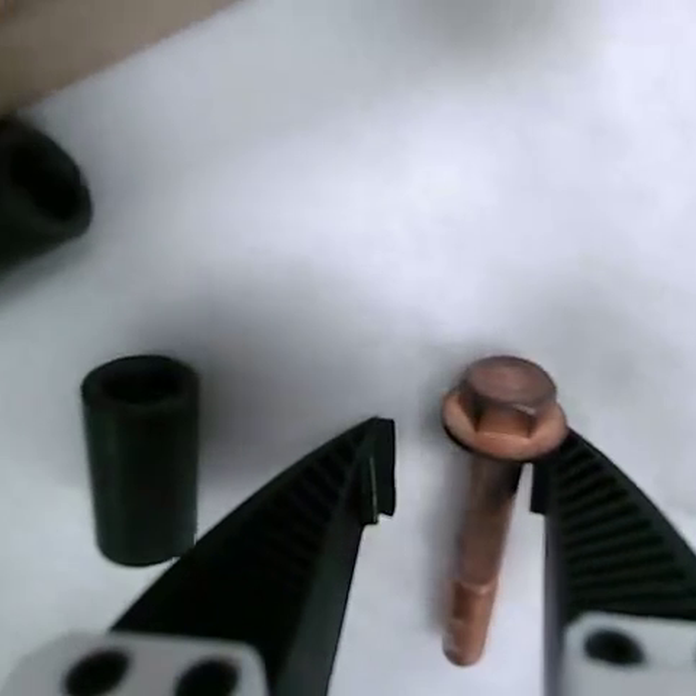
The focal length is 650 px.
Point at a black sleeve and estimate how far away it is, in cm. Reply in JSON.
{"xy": [142, 456], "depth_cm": 10.7}
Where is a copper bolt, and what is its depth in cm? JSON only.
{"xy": [489, 493], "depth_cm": 11.5}
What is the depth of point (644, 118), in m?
0.10
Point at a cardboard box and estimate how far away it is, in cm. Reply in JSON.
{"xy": [52, 38], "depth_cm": 8.5}
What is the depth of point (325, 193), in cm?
10.1
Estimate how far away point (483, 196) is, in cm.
10.1
